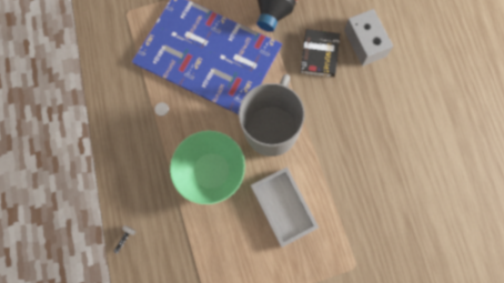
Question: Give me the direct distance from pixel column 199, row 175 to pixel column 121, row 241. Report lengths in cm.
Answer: 14 centimetres

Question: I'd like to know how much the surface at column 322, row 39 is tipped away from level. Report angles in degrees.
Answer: 0°

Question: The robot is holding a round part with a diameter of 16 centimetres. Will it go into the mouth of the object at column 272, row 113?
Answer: No

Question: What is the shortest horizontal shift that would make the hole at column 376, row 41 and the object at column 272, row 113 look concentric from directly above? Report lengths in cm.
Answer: 21 centimetres

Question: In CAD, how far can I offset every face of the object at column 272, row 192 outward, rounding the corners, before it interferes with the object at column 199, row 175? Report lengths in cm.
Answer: 2 centimetres

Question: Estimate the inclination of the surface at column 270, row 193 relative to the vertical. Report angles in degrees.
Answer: 90°

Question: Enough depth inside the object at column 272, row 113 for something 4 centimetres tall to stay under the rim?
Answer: Yes

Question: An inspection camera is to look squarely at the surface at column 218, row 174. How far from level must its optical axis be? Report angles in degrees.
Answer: 90°

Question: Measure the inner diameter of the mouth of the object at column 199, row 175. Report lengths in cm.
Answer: 10 centimetres

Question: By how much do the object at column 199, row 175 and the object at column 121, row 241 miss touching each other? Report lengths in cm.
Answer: 9 centimetres

